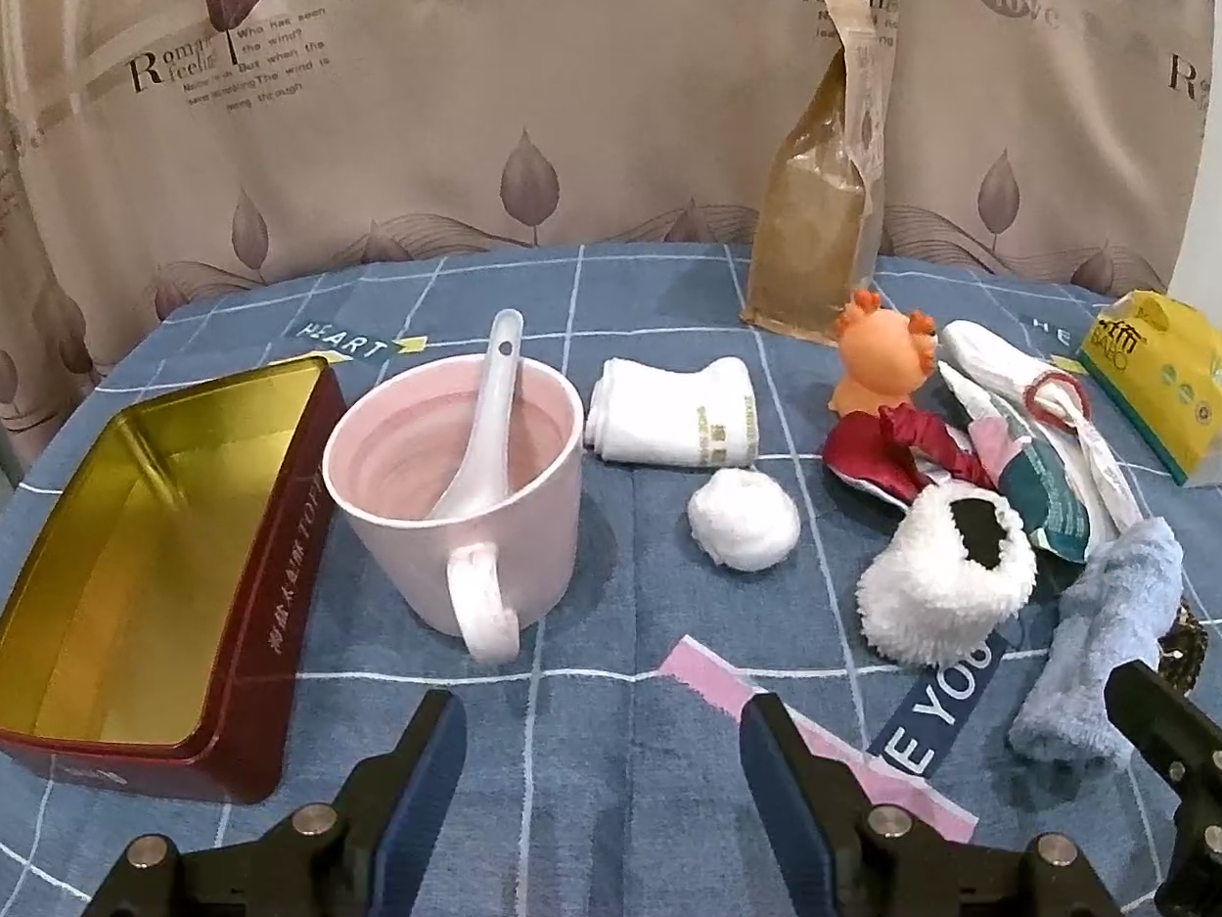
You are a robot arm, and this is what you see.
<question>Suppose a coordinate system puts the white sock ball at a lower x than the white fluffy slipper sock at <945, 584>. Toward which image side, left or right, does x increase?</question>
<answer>Right</answer>
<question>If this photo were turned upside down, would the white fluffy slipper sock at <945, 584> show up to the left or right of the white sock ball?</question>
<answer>Left</answer>
